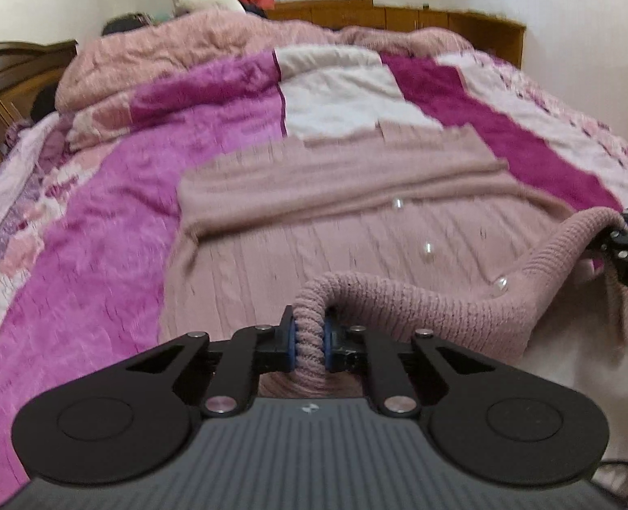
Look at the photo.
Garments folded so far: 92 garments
- farther from camera: the patchwork quilt near <120, 215> or the spot at pixel <401, 403>?
= patchwork quilt near <120, 215>
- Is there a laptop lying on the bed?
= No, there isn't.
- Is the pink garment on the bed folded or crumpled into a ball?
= Folded, with one sleeve pulled out
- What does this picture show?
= A black gripper holds the sleeve of a dusty pink knitted garment lying on a bed with a purple, pink and white quilt.
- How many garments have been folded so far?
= 92 garments
